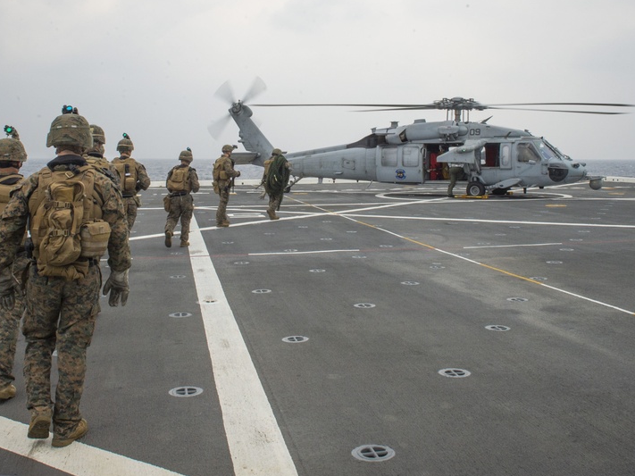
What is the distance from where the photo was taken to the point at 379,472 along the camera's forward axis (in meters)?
3.84

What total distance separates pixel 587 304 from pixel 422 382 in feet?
12.2

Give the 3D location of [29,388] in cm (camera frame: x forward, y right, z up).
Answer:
(423, -190, -99)

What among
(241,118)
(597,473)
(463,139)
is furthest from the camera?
(241,118)

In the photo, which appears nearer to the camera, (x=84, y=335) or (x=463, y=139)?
(x=84, y=335)

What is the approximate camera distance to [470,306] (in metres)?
8.06

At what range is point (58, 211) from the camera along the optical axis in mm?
4040

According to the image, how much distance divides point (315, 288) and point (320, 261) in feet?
7.64

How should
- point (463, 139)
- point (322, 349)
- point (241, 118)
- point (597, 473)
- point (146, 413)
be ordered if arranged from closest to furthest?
point (597, 473)
point (146, 413)
point (322, 349)
point (463, 139)
point (241, 118)

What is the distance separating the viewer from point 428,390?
519cm

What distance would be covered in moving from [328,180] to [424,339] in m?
39.1

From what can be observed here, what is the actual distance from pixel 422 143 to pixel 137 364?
2186 cm

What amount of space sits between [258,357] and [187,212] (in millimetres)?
7253

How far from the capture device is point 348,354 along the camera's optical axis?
6.11 metres

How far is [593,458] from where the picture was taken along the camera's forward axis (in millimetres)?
4070

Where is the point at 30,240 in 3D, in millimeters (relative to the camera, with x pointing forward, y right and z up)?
(4217, -1876, -18)

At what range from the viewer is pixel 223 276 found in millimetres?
9976

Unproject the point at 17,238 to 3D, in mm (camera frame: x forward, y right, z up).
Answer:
(4362, -2034, 0)

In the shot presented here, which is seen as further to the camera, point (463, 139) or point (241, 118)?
point (241, 118)

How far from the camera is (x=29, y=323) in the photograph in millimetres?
4204

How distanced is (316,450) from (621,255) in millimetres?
9457

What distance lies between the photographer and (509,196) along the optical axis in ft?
85.2

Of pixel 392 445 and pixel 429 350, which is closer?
pixel 392 445
